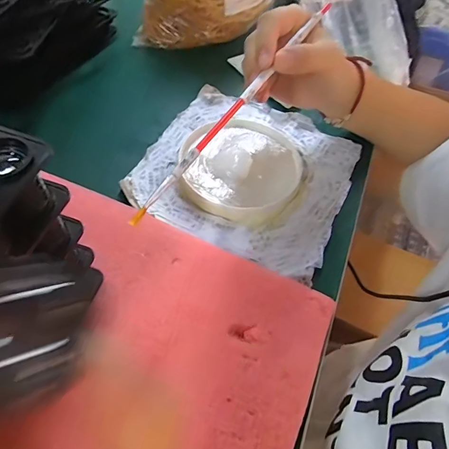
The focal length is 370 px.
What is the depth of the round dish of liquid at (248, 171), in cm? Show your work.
Opposite edges: (179, 178), (303, 178)
Actual span across the view ≈ 12.3 cm
Span in the image = 303 - 179 = 124 px
Depth = focal length * actual span / span in the image = 370 * 12.3 / 124 = 36.7 cm
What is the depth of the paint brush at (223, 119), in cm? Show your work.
Opposite edges: (330, 2), (130, 224)
Actual span across the view ≈ 21.0 cm
Span in the image = sqrt((330 - 130)^2 + (224 - 2)^2) = 299 px
Depth = focal length * actual span / span in the image = 370 * 21.0 / 299 = 26.0 cm
